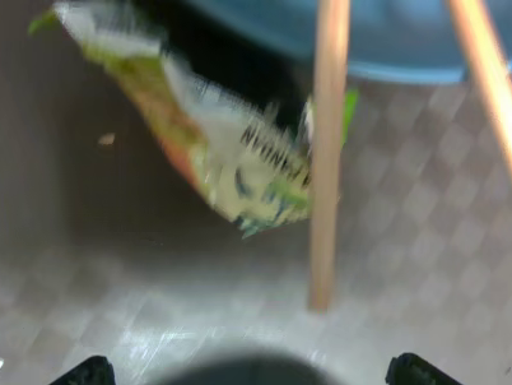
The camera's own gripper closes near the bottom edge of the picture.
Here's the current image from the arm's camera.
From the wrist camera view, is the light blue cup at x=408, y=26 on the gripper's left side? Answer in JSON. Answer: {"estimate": false}
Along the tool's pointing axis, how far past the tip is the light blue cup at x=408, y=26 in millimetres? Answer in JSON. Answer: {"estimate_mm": 87}
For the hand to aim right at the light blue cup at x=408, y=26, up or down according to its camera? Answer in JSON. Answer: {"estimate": "up"}
